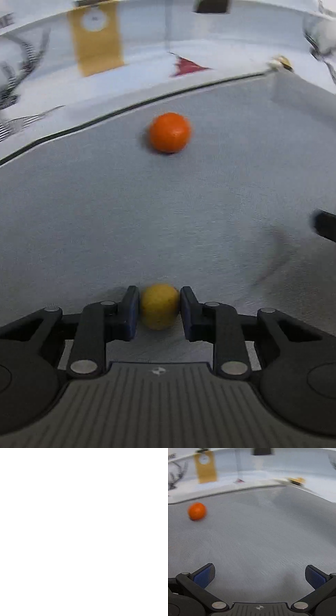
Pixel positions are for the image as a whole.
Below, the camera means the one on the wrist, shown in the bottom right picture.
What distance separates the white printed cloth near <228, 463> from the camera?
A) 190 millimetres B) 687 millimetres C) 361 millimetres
C

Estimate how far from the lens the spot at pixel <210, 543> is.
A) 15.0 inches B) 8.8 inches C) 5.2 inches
B

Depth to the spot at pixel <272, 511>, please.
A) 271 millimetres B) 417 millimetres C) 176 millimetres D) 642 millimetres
A

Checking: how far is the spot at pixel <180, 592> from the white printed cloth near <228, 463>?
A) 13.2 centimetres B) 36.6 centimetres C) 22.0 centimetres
B

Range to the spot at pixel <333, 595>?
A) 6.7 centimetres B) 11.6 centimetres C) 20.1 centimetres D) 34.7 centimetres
A

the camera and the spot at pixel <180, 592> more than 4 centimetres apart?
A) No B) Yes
B

